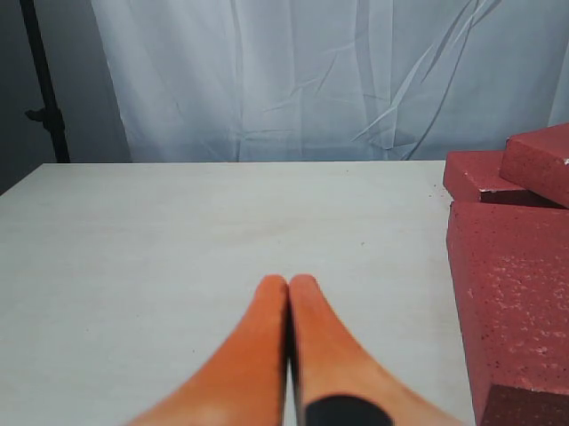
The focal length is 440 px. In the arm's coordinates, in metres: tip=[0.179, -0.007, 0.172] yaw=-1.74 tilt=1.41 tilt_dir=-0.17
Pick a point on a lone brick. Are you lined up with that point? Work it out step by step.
Lone brick: pixel (512, 303)
Going straight down, the gripper lands: below the picture
Gap right in the picture ≈ 0.170 m
Gap up in the picture ≈ 0.155 m
Picture right, in the arm's axes = (cos(yaw), sin(yaw)) = (cos(-1.74), sin(-1.74)) = (-0.168, -0.986)
Picture up, in the arm's axes = (-sin(yaw), cos(yaw)) = (0.986, -0.168)
Move = gap right × picture right + gap up × picture up = 0.170 × (-0.168, -0.986) + 0.155 × (0.986, -0.168) = (0.124, -0.194) m
New position = tip + move = (0.179, -0.007) + (0.124, -0.194) = (0.303, -0.201) m
Length of the move = √(0.124² + (-0.194)²) = 0.230 m
Lined up (within 0.02 m)? 0.230 ≥ 0.02, so no
